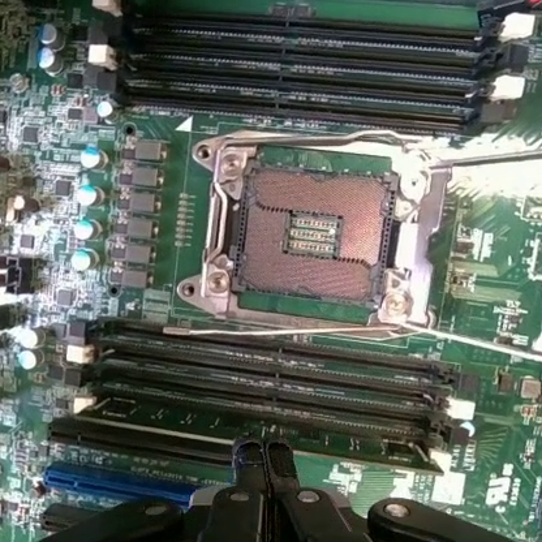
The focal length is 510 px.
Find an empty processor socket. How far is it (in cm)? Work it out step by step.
Position in the image: (310, 236)
Edges: (242, 228), (386, 241)
Size in pixels = sqrt((386 - 242)**2 + (241 - 228)**2) = 145 px
Real size ~ 5.6 cm
Distance = focal length * real size / size in pixels = 510 * 5.6 / 145 = 19.7 cm
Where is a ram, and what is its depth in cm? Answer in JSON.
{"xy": [265, 421], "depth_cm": 20.5}
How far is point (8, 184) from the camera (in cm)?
21.8
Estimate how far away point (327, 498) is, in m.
0.110
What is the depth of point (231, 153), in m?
0.199
